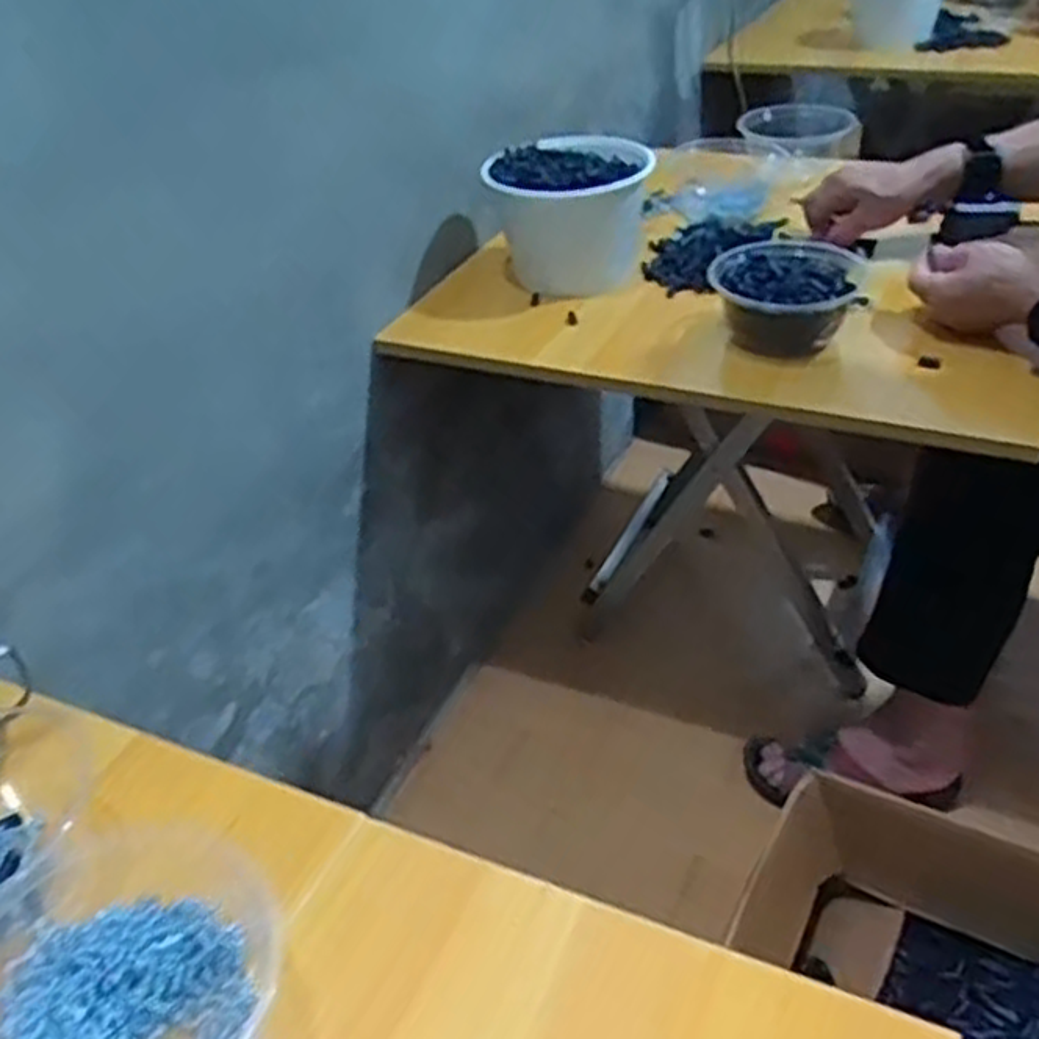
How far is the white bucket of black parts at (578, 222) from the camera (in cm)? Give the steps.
Opposite edges: (479, 169), (654, 169)
Physical size ≈ 17.9 cm
Apparent size = 654 − 479 = 175 px
Focal length ≈ 1040 px
Depth = focal length × physical size ÷ apparent size = 1040 × 17.9 ÷ 175 = 106.4 cm
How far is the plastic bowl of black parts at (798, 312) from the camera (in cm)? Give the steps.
Opposite edges: (706, 277), (864, 277)
Physical size ≈ 14.5 cm
Apparent size = 864 − 706 = 158 px
Depth = focal length × physical size ÷ apparent size = 1040 × 14.5 ÷ 158 = 95.4 cm
